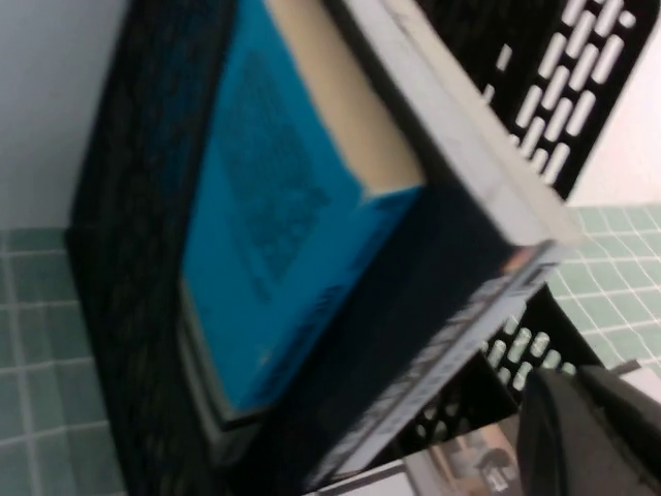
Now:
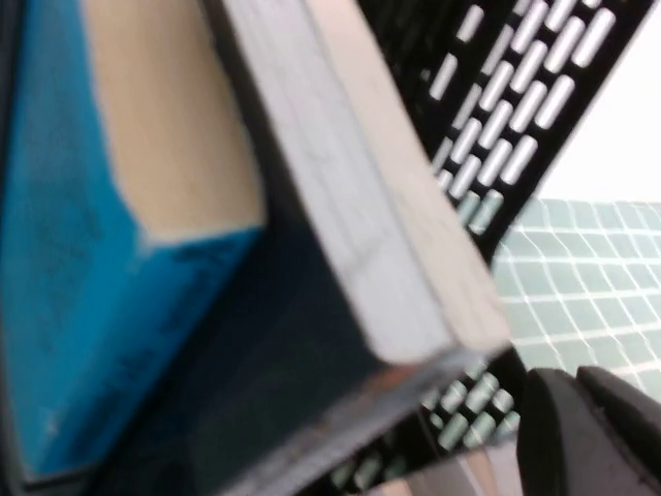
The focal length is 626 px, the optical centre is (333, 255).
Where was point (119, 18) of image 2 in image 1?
[312, 74]
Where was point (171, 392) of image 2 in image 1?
[346, 323]
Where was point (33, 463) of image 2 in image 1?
[236, 399]
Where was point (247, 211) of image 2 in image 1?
[414, 177]
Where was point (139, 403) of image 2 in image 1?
[320, 338]
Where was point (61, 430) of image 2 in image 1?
[268, 360]
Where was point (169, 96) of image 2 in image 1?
[353, 116]
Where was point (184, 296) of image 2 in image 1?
[371, 238]
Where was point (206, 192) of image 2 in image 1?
[388, 167]
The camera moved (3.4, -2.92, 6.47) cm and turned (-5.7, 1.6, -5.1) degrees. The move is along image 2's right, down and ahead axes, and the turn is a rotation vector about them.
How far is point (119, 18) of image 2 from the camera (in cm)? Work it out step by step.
In image 1: (312, 74)
Lens distortion: small
Corrected for the turn = (312, 74) rotated by (5.7, -1.6, 5.1) degrees = (313, 2)
Disparity in x = 313 − 119 = 194 px
Pixels from centre = 313 − 333 = -20 px
Depth = (focal length × move right − pixels from centre × move ahead) / disparity = (626 × 3.4 − (-20) × 6.47) / 194 = (2128.4 − (-129.4)) / 194 = 2257.8 / 194 = 11.6 cm
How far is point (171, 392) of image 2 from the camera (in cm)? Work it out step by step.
In image 1: (346, 323)
Lens distortion: small
Corrected for the turn = (346, 323) rotated by (5.7, -1.6, 5.1) degrees = (325, 261)
Disparity in x = 325 − 171 = 154 px
Pixels from centre = 325 − 333 = -8 px
Depth = (focal length × move right − pixels from centre × move ahead) / disparity = (626 × 3.4 − (-8) × 6.47) / 154 = (2128.4 − (-51.76)) / 154 = 2180.16 / 154 = 14.2 cm
